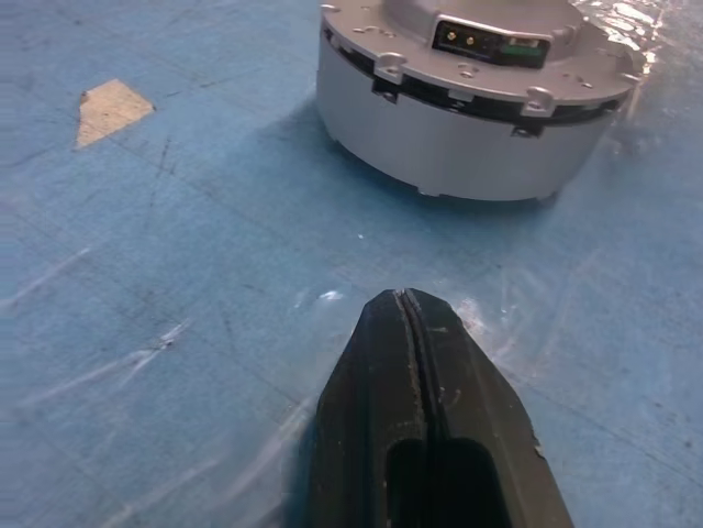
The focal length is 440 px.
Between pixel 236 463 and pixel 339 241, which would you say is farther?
pixel 339 241

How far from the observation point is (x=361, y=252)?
0.378 ft

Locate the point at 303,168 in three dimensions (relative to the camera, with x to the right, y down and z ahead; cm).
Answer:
(-1.6, -3.0, 13.4)

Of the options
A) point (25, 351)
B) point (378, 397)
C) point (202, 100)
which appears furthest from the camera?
point (202, 100)

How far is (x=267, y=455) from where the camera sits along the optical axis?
79 millimetres

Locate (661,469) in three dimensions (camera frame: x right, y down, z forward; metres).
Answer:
(0.063, 0.041, 0.088)

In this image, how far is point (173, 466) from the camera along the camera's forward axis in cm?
7.5

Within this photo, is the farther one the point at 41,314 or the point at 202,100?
the point at 202,100

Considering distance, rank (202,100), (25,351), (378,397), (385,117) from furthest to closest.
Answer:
(202,100) → (385,117) → (25,351) → (378,397)

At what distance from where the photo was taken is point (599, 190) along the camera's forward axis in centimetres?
14.5

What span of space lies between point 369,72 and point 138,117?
7.9 centimetres

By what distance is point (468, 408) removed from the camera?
0.198 feet

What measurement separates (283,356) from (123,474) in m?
0.035

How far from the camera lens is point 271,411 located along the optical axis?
84 millimetres

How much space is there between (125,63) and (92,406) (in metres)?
0.133

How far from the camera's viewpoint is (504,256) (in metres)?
0.120

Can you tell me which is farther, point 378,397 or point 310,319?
point 310,319

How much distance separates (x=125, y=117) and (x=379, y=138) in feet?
0.279

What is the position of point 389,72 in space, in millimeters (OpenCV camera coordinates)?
(9, -48, 106)

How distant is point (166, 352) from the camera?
89mm

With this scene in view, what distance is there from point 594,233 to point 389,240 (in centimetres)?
6.4

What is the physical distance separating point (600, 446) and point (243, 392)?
7.4 centimetres

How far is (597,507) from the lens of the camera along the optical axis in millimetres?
82
